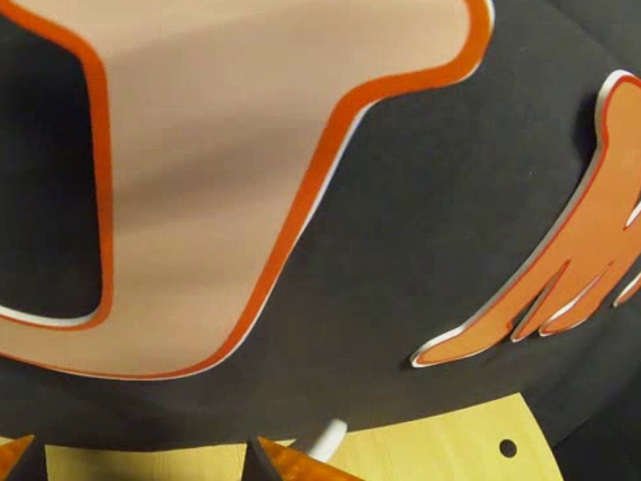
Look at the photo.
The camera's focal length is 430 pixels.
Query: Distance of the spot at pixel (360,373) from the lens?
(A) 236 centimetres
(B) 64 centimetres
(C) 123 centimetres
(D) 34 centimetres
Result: D
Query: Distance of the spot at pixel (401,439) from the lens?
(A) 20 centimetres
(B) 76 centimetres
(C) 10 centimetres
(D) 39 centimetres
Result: B
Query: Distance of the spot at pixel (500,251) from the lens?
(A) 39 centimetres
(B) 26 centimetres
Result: B
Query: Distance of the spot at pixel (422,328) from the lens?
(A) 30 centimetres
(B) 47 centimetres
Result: A
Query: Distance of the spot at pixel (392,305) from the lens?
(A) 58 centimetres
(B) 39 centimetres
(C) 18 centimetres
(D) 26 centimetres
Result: D
